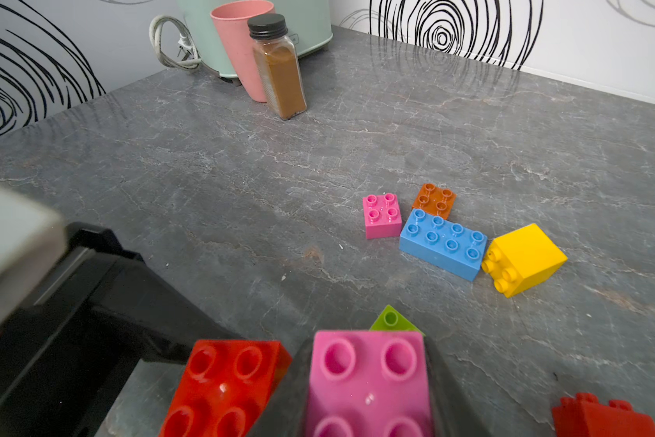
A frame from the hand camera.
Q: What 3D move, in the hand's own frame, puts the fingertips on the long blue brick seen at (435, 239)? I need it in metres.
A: 0.052 to the right, then 0.028 down, then 0.109 forward
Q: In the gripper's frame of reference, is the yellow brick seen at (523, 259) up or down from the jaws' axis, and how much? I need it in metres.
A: 0.027 down
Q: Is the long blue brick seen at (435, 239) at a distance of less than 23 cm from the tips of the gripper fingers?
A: yes
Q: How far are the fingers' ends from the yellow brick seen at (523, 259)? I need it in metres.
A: 0.141
